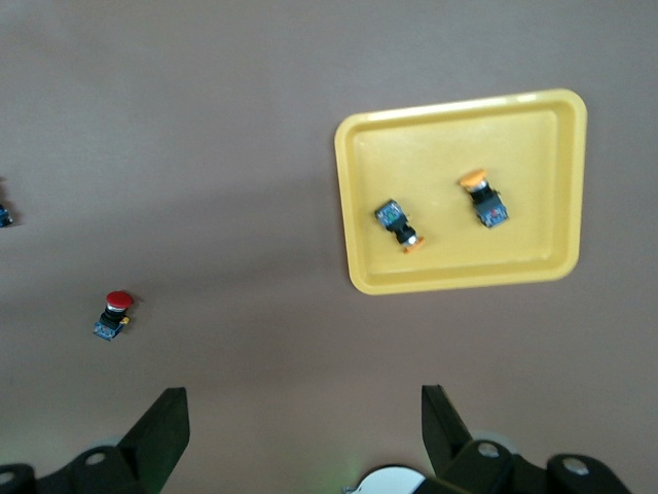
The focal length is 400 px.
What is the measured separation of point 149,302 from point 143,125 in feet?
0.93

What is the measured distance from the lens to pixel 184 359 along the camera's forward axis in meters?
0.69

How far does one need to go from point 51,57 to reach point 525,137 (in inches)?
26.75

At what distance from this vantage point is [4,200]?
626mm

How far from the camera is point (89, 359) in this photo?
2.304 feet

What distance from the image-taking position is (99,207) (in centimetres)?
62.0

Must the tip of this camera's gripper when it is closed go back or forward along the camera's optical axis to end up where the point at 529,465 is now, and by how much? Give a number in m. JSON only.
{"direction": "back", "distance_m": 0.057}

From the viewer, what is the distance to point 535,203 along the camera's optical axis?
1.897 feet

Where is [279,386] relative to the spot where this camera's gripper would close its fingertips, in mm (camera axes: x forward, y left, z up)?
(530, 80, -181)

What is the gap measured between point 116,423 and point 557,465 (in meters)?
0.84

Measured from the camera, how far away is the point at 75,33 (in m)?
0.55

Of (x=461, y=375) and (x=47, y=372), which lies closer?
(x=461, y=375)

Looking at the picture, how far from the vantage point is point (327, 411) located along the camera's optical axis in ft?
2.31

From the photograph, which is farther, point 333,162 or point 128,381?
point 128,381

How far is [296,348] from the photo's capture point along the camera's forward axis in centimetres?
67.0

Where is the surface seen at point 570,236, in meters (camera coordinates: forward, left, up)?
(0.565, -0.342, 0.018)

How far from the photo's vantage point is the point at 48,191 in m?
0.62

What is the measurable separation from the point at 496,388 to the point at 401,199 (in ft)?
1.19

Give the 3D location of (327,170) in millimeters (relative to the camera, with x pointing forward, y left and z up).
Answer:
(583, 6, 114)

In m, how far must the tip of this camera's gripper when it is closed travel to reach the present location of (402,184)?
0.46

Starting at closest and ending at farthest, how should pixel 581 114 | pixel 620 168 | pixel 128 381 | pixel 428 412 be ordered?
pixel 428 412 < pixel 581 114 < pixel 620 168 < pixel 128 381

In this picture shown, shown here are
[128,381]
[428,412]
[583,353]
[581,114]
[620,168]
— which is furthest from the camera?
[128,381]

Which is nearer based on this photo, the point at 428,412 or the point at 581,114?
the point at 428,412

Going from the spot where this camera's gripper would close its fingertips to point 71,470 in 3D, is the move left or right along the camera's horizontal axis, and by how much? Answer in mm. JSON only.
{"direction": "left", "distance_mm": 55}

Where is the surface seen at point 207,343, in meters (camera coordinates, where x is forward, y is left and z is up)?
(0.678, 0.212, -0.161)

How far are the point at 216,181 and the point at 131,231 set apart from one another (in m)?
0.17

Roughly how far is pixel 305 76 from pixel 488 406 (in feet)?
1.99
